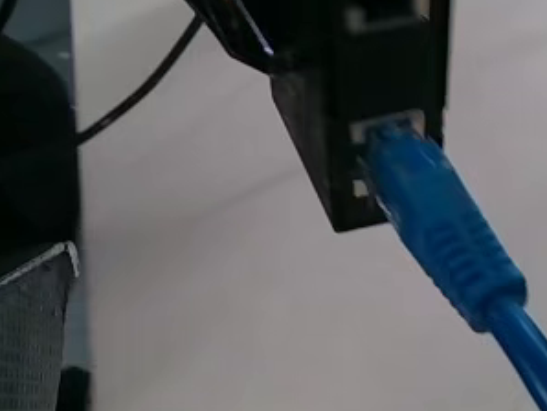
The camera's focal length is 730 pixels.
Prompt: If I'm looking through this camera, how far away is point (x=507, y=336)?
Response: 84 mm

Prompt: Could you estimate how far point (x=432, y=101) is from the camera?
Response: 115 mm

Prompt: Work out how far point (x=296, y=4) is from point (x=412, y=178).
Response: 32 mm

Prompt: Camera-to-point (x=296, y=4) range?
Response: 111 mm

Prompt: How far do you reckon point (x=432, y=101) is from point (x=318, y=99)?
Response: 18 mm

